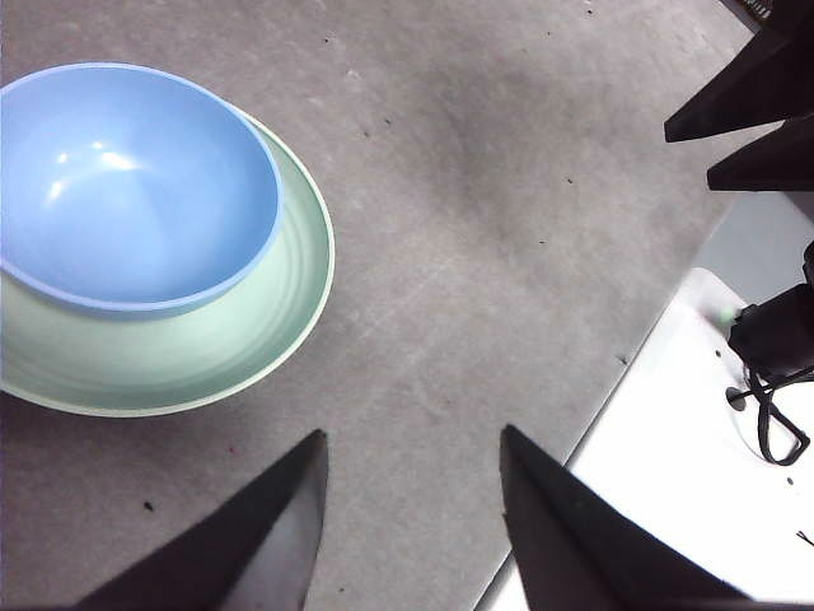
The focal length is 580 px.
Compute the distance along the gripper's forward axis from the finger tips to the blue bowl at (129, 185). 192 millimeters.
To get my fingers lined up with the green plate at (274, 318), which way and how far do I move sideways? Left by 75 millimeters.
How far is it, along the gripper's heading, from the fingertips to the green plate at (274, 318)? 174 millimeters.
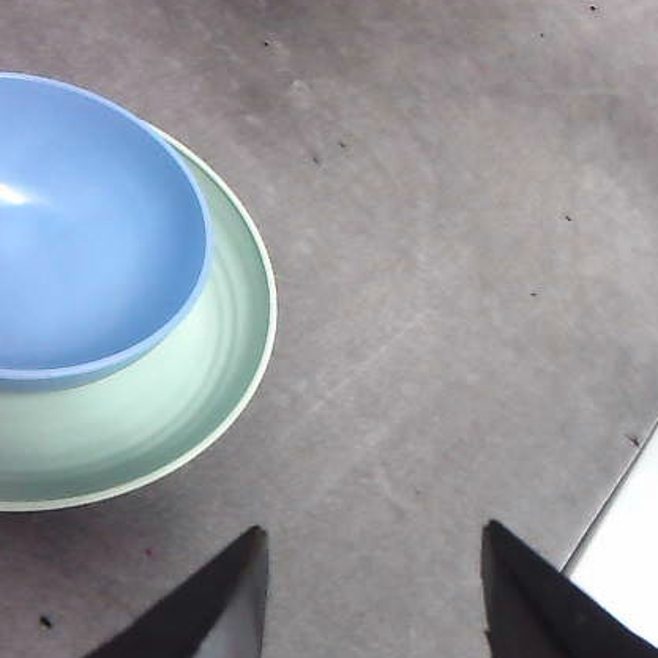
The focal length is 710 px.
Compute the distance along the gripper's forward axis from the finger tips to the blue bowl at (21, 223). 192 millimeters.
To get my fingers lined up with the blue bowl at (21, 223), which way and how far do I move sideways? Left by 147 millimeters.
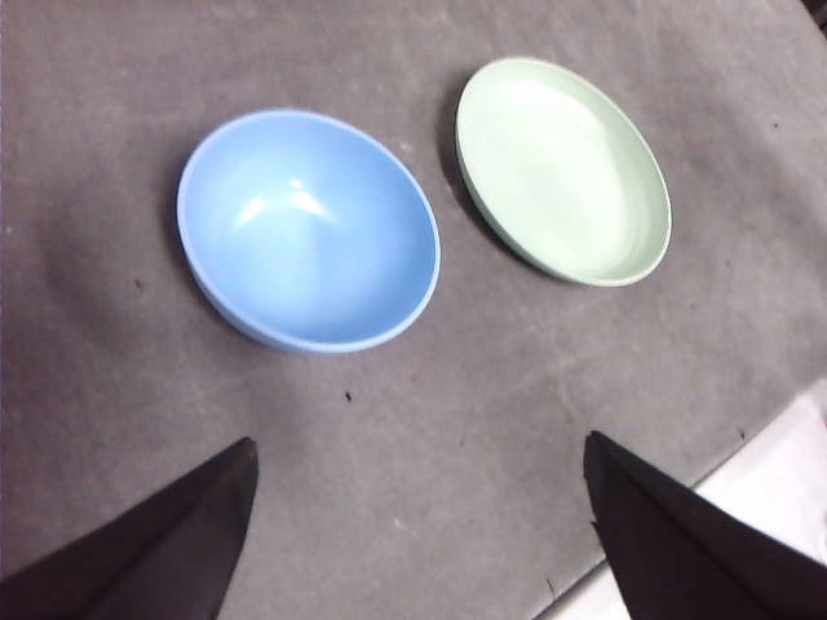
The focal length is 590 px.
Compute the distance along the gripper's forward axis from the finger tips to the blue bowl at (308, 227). 239 millimeters.
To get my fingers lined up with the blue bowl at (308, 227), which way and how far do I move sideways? Left by 69 millimeters.
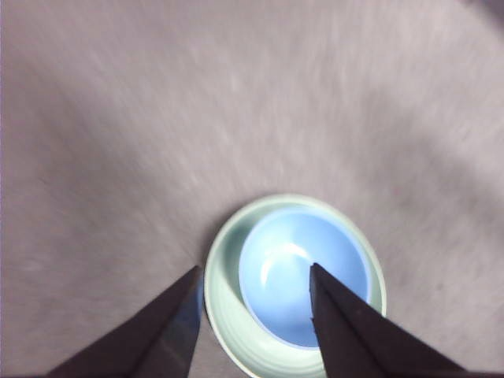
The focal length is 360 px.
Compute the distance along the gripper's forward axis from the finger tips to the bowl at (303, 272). 250 millimeters.
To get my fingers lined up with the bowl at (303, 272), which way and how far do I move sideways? Right by 52 millimeters.
